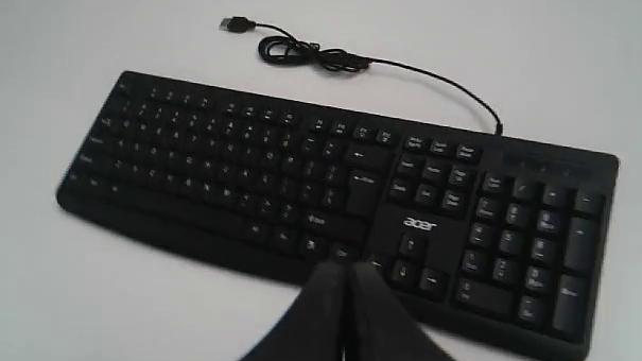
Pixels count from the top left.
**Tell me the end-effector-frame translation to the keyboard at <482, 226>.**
96 mm right, 75 mm down, 212 mm forward

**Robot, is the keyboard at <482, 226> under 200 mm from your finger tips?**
no

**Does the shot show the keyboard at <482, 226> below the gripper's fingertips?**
no

